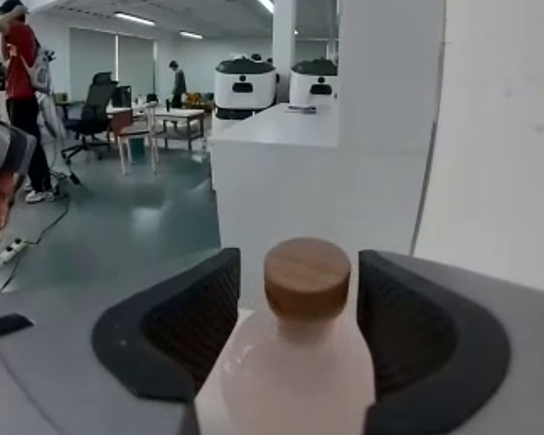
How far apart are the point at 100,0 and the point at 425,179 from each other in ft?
18.606

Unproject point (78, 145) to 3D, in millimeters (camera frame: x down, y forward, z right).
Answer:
(-758, 2862, -2566)

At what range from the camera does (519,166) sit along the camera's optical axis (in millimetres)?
253

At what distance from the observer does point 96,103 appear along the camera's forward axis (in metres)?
2.788

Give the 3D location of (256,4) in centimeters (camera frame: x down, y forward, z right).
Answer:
(-347.3, 322.9, -33.0)

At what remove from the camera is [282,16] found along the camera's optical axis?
6.978 feet

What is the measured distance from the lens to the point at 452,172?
462 mm

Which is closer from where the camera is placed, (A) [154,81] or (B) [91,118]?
(B) [91,118]

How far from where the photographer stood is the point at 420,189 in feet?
2.010

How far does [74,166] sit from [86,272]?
1.930 meters

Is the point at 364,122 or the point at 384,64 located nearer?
the point at 384,64

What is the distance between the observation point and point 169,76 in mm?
4470

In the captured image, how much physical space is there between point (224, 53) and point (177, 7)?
1330 millimetres

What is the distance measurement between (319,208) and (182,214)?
139.8 centimetres

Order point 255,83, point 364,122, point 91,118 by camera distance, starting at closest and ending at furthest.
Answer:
point 364,122 → point 255,83 → point 91,118

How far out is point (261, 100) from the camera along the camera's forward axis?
77.74 inches

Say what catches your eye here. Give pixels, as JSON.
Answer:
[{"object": "bottle", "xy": [293, 388]}]

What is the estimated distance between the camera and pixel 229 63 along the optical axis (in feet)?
6.105
